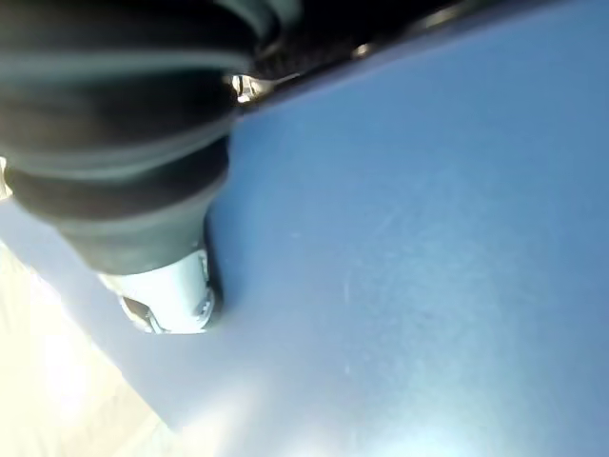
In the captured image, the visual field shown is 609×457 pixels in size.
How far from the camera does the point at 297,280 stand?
0.103 m

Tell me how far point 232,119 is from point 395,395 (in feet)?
0.468

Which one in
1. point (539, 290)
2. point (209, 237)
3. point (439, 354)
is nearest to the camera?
point (539, 290)

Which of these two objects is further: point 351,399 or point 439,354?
point 351,399

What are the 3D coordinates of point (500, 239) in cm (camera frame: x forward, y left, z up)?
(6.2, -4.4, 0.0)

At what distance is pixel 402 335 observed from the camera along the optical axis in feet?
0.325

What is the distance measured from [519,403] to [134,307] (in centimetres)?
12.1

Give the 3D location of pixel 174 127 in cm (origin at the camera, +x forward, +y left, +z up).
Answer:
(5.5, 2.3, 2.1)

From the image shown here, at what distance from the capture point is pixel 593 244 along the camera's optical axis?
44mm

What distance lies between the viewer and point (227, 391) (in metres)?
0.174

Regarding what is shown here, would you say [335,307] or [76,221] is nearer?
[76,221]

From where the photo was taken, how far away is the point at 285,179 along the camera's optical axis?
0.232 ft

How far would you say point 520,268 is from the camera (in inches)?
2.47

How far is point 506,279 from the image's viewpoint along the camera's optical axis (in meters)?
0.066

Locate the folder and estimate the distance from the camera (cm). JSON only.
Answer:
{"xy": [428, 258], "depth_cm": 7.5}

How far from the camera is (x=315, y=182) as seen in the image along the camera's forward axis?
0.067 m

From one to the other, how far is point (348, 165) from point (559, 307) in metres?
0.052
